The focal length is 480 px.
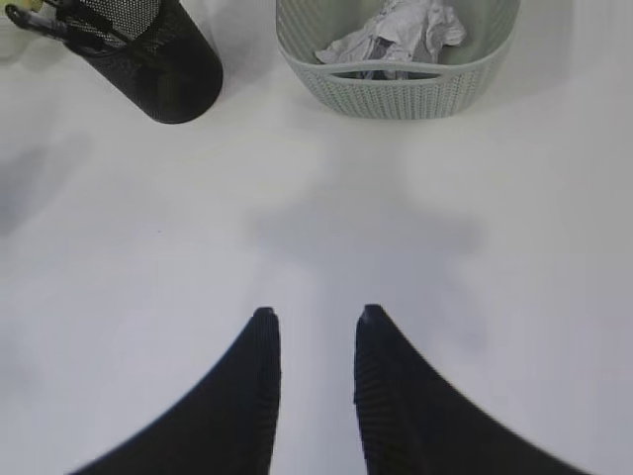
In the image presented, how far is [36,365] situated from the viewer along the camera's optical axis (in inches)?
15.13

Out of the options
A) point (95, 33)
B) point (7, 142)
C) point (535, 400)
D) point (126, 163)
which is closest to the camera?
point (535, 400)

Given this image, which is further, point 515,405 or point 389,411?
point 515,405

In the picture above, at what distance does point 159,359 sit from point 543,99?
0.340 m

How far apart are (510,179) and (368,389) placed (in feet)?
0.924

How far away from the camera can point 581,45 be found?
35.9cm

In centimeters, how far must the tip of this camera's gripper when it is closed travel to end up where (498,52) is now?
21.8

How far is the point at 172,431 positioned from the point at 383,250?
0.289 meters

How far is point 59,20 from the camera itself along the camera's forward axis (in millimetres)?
341

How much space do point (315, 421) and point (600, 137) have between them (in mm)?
276

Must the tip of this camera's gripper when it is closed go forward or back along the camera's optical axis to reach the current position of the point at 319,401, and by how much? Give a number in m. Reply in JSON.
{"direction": "forward", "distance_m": 0.210}

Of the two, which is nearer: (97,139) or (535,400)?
(535,400)

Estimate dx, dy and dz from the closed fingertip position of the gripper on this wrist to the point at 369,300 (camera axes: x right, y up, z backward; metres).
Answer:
(0.037, -0.032, -0.221)

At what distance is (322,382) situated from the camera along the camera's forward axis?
0.334 metres

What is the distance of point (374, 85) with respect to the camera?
30.6cm

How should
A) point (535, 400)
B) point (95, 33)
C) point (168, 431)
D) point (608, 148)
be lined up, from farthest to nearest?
point (95, 33)
point (608, 148)
point (535, 400)
point (168, 431)

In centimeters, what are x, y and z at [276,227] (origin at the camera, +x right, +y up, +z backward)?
(-3.2, -0.7, -37.2)

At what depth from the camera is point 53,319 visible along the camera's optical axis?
39.1 centimetres

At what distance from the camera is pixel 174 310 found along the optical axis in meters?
0.371

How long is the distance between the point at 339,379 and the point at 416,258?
0.324ft

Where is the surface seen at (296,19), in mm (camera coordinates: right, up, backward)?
(-16, 141, -345)

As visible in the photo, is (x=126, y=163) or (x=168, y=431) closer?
(x=168, y=431)

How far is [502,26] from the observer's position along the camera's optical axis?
311 millimetres

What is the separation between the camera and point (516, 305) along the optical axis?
0.321 metres

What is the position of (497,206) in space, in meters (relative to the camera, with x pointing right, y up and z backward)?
(0.125, 0.009, -0.341)

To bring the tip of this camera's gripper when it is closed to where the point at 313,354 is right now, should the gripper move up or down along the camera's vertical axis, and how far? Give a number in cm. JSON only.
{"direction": "down", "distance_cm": 7.0}

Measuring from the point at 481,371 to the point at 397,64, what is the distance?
199 millimetres
